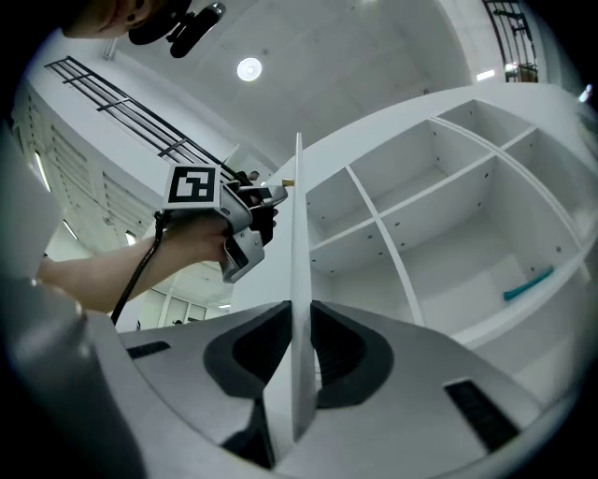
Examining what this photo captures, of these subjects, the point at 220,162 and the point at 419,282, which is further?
the point at 220,162

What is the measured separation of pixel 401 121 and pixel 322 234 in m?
1.123

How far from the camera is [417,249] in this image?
415 millimetres

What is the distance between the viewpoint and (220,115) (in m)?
2.516

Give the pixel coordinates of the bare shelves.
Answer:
(439, 178)

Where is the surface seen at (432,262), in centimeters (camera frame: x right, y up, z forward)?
(43.0, -8.7, 36.3)

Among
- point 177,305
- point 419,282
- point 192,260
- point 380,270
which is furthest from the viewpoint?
point 177,305

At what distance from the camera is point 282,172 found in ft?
6.762

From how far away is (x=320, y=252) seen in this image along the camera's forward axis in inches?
16.96

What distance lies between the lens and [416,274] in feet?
1.262

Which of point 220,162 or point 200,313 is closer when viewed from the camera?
point 220,162

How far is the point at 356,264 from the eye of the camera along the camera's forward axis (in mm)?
505

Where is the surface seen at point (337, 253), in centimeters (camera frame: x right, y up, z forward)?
(11.7, -5.5, 44.1)

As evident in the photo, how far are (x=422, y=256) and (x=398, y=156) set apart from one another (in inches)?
16.00

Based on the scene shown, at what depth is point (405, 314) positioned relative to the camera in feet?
1.121

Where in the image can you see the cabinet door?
(297, 216)

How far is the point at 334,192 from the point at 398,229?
345 mm

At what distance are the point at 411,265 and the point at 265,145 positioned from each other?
4.263 meters

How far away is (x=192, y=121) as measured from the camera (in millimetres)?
2194
